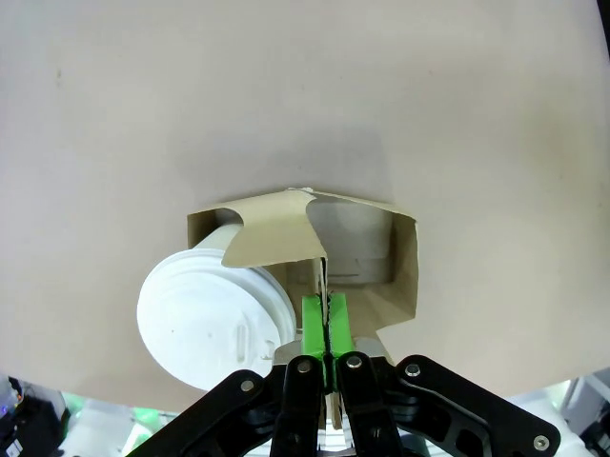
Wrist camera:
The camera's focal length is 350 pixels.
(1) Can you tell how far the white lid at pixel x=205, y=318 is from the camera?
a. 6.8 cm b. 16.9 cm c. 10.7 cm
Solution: b
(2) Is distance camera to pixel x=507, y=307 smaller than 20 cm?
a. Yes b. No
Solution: b
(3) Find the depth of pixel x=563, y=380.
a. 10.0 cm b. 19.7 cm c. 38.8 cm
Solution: c
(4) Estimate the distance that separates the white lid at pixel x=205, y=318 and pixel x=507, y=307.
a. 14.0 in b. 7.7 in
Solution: a
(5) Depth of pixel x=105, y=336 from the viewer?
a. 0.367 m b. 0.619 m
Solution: a
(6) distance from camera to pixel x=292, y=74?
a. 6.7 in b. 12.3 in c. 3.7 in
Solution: b
